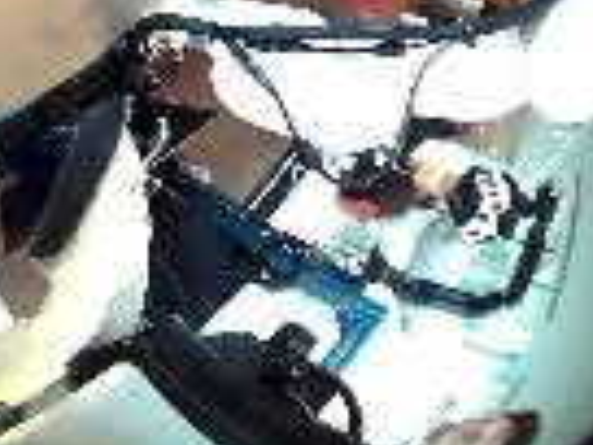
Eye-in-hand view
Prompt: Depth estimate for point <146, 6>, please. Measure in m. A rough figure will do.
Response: I'd say 0.35 m.

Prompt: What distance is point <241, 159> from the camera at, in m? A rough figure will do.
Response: Roughly 2.85 m.

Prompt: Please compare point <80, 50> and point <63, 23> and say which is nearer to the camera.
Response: Point <63, 23> is nearer the lens.

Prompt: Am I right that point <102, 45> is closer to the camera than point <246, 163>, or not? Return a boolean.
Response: true

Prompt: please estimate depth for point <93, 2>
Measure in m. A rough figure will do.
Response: That's 0.28 m.

